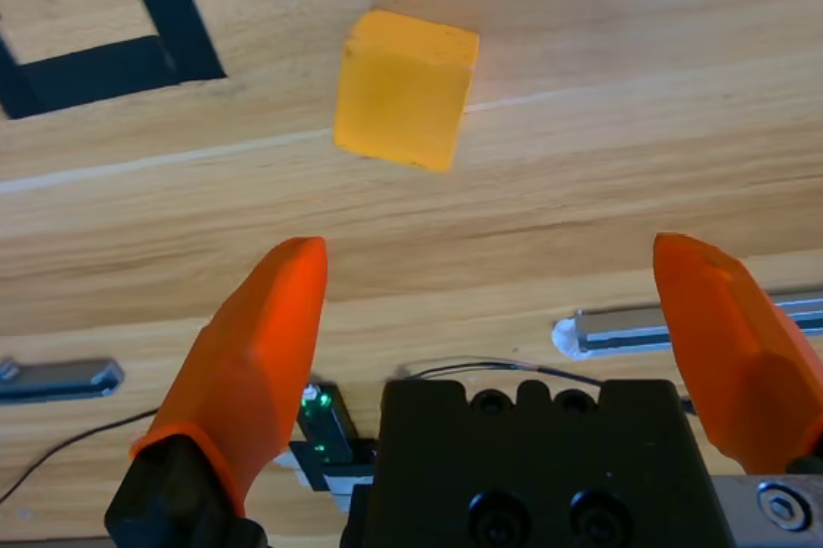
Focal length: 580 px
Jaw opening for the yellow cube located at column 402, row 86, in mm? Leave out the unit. 40
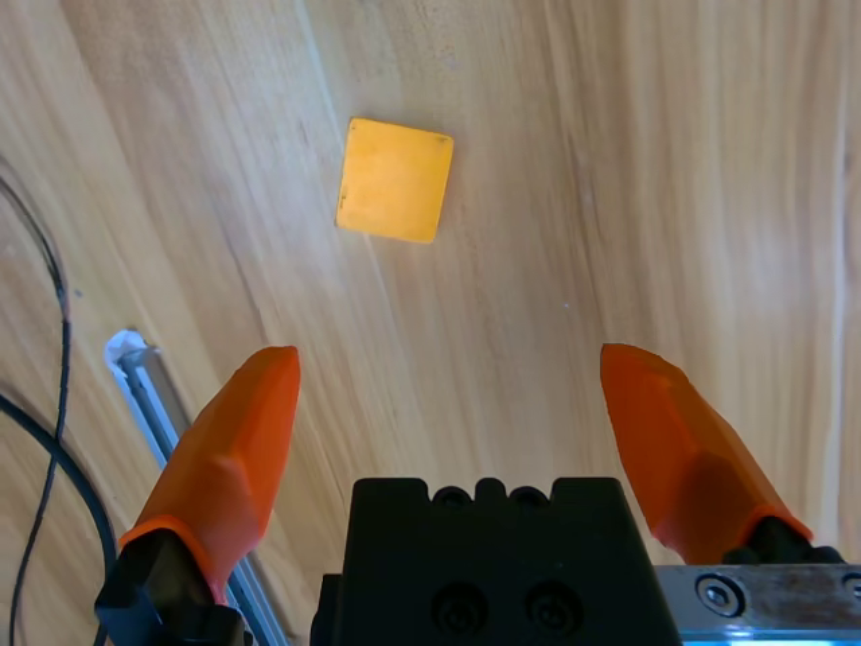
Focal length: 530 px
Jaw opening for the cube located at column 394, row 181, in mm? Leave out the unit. 38
